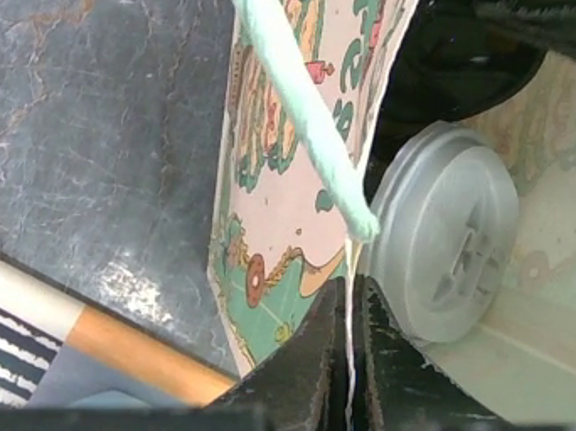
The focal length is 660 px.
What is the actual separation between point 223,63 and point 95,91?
65 mm

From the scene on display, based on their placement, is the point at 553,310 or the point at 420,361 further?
the point at 553,310

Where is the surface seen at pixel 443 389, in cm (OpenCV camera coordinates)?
(2.0, 2.3, 8.4)

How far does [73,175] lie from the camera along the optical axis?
34.1cm

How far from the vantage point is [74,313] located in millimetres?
336

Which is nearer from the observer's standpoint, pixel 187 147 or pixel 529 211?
pixel 529 211

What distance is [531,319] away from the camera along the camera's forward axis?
0.245 m

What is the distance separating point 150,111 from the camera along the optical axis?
343 millimetres

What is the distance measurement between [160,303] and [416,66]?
7.46 inches

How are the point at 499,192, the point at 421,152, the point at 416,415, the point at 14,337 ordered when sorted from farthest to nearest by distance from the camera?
the point at 14,337 → the point at 499,192 → the point at 421,152 → the point at 416,415

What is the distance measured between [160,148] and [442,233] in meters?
0.166

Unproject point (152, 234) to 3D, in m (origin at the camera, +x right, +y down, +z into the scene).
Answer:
(-0.069, 0.010, 0.349)

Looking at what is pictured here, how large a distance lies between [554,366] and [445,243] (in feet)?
0.194

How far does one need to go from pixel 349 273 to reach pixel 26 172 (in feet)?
0.803

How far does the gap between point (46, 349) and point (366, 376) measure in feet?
0.932

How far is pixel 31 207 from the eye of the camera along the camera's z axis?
1.114 feet

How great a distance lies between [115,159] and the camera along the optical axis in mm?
343

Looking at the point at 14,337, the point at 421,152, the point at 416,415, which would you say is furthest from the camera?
the point at 14,337

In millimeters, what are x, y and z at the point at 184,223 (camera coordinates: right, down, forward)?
(-53, 4, 351)

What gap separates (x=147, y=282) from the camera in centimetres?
35.1

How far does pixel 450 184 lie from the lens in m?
0.236

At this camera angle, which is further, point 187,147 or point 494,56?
point 187,147

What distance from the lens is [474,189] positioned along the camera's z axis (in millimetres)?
244
